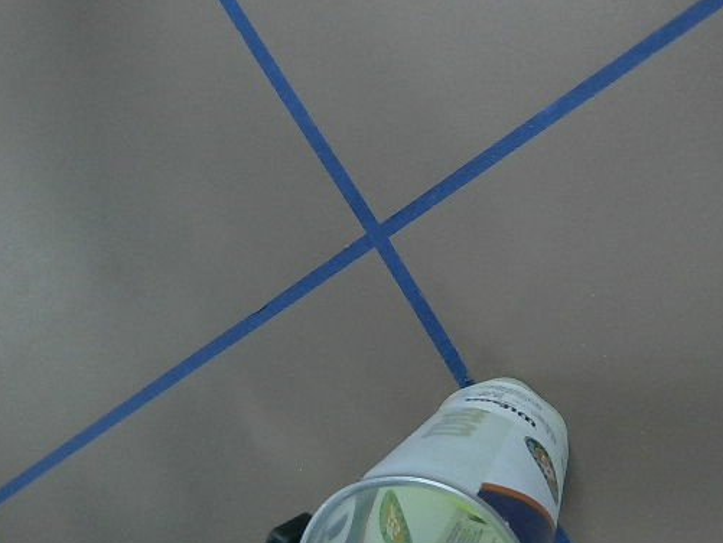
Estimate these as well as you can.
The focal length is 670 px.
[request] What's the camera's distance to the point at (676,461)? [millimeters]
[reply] 356 mm
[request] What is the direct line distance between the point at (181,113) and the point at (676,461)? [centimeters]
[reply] 37.8 cm
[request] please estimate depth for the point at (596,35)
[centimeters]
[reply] 37.0 cm
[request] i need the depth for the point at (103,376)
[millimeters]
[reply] 486 mm
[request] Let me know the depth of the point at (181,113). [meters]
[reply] 0.461 m
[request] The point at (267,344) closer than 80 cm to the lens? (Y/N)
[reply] Y
